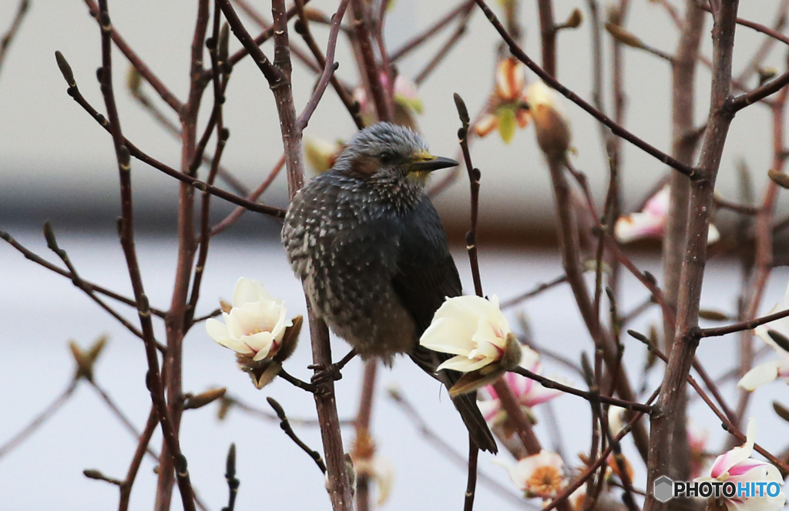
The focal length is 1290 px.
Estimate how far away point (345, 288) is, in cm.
89.8
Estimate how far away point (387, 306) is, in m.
0.92
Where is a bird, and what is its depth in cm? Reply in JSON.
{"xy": [379, 252], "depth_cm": 91.4}
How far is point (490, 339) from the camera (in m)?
0.62
